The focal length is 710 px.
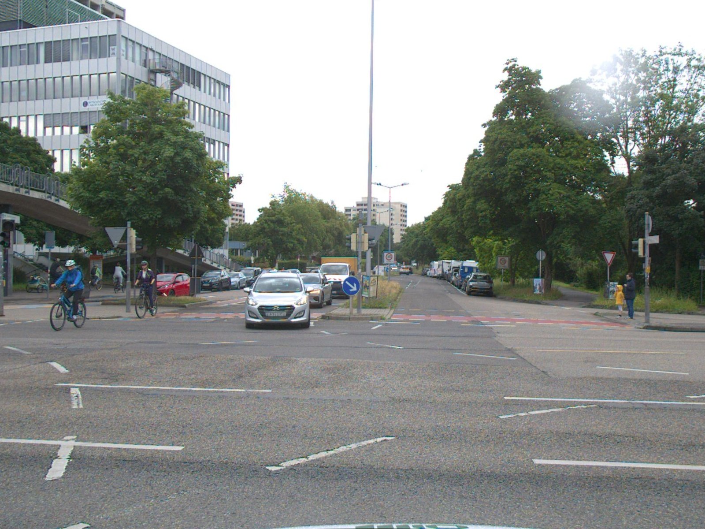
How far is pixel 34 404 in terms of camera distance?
7.51 m

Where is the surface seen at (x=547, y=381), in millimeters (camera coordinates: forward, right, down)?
(9512, 2628, 1507)

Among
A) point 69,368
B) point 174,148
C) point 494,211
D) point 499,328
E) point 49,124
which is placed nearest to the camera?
point 69,368

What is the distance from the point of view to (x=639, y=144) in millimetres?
44370

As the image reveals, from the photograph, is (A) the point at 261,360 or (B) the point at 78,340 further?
(B) the point at 78,340

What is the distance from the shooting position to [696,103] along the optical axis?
140 feet

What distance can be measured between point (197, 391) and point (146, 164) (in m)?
22.6

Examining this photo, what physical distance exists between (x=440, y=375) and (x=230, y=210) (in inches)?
991

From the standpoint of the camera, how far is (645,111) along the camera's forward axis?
40762 millimetres

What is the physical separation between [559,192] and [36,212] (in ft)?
98.2

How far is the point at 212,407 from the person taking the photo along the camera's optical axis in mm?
7376

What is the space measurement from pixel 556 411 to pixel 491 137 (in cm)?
3925

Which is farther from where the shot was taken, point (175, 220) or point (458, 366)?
point (175, 220)

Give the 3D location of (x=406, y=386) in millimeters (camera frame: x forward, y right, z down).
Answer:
(9047, 680, 1484)

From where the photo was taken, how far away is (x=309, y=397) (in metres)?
8.16

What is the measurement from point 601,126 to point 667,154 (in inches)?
213

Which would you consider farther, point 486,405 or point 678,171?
point 678,171

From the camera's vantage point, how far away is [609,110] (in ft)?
142

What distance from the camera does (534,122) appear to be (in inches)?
1734

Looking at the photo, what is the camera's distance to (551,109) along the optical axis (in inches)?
1762

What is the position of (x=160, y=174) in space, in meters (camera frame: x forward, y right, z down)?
(29.09, -7.77, -3.47)

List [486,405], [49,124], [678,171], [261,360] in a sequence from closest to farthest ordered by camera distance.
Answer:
[486,405] < [261,360] < [678,171] < [49,124]

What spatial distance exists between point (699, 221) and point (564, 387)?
31.4m
